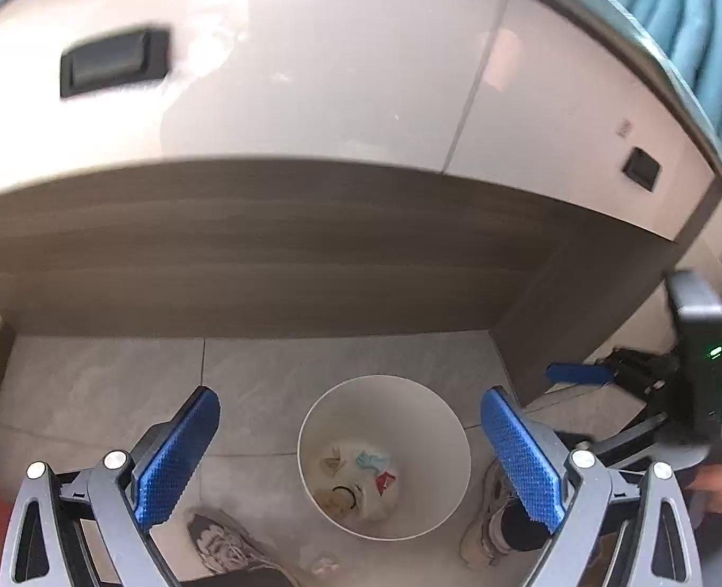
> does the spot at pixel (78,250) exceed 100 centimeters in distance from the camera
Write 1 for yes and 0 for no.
0
